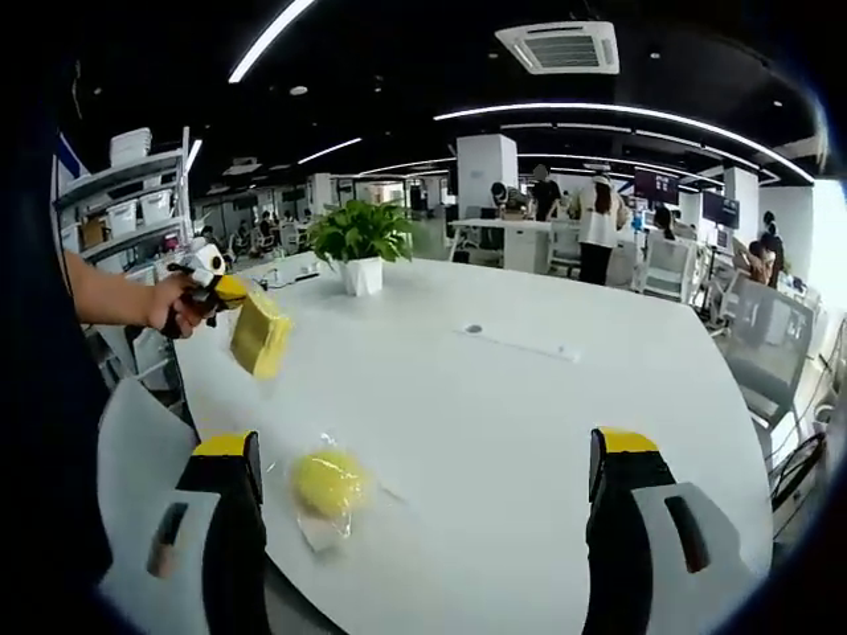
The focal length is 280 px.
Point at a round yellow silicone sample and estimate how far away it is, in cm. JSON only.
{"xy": [327, 476], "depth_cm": 25.1}
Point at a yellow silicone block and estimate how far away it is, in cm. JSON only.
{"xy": [260, 336], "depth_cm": 27.0}
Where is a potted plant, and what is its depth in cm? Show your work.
Location: (363, 234)
Endpoints: (337, 264), (400, 211)
Size in pixels = sqrt((400 - 337)^2 + (264 - 211)^2) = 82 px
Physical size ≈ 26.5 cm
Distance from the camera = focal length * physical size / size in pixels = 280 * 26.5 / 82 = 90.5 cm
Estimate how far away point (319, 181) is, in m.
5.313
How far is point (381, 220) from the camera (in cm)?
83.3
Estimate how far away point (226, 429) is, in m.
0.346
